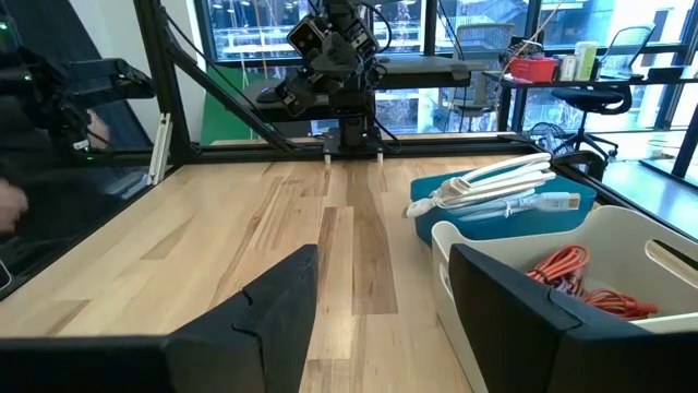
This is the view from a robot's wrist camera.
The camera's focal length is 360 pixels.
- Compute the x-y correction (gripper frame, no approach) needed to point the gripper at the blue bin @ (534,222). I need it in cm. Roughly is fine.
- 17 cm right and 9 cm down.
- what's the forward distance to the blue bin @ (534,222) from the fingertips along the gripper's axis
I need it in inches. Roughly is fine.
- Approx. 9 in.
